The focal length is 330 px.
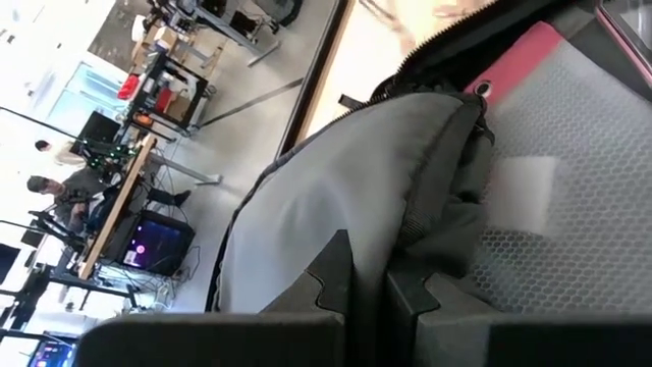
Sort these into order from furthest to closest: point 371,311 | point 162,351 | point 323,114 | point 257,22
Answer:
point 257,22 → point 323,114 → point 371,311 → point 162,351

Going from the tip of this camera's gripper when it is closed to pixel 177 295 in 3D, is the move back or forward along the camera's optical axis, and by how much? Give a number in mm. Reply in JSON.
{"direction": "forward", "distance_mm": 2916}

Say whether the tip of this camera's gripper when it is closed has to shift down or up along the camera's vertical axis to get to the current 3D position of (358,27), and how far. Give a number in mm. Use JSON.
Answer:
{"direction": "up", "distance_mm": 315}

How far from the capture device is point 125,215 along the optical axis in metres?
3.003

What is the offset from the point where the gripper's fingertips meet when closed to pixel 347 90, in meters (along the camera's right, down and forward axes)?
(0.022, -0.179, 0.441)

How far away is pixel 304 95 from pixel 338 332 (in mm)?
625

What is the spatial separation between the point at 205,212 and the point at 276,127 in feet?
3.846

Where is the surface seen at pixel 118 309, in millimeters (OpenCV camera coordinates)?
(-2388, 1400, 3715)

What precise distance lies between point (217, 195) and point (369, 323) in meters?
3.399

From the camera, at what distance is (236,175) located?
3.151 meters

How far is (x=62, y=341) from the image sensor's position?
11.197 ft

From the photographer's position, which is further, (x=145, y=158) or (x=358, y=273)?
(x=145, y=158)

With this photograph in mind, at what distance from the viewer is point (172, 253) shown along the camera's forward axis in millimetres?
3171

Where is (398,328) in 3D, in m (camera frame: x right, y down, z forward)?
(0.014, 0.029, 0.066)

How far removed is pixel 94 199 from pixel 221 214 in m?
1.165

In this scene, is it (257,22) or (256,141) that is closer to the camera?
(256,141)

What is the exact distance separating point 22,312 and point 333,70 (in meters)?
4.061

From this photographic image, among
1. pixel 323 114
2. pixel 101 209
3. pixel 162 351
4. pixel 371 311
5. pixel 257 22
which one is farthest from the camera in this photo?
pixel 257 22

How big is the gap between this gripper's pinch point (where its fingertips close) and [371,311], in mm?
34

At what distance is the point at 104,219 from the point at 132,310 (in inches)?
48.56

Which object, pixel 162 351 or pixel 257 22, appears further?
pixel 257 22

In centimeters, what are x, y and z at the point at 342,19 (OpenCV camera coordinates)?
(2.9, -34.0, 67.1)

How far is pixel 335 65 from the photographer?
61.4 centimetres

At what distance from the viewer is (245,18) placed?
4.082 metres

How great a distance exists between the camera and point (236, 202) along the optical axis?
291.7 cm

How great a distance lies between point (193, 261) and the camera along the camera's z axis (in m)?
3.067

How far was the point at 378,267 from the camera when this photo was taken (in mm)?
78
